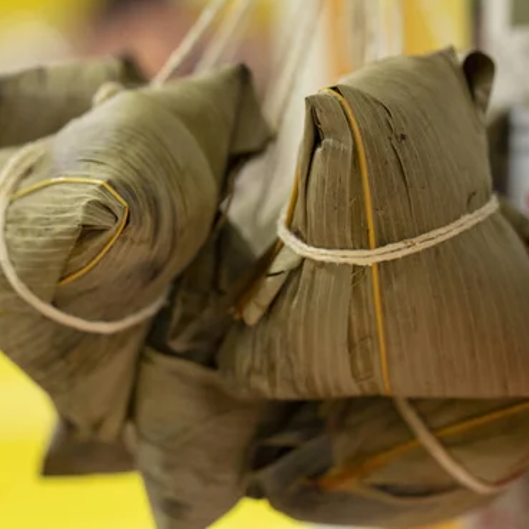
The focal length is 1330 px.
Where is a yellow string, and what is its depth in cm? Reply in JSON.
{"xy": [372, 232], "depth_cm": 31.2}
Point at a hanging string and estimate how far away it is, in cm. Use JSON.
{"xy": [443, 452], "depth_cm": 34.8}
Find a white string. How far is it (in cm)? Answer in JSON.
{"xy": [390, 248], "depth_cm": 31.3}
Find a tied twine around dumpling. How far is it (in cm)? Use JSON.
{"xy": [2, 250], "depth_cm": 32.7}
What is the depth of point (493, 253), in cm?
32.8
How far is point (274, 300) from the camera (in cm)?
33.2
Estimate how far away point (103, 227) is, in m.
0.31
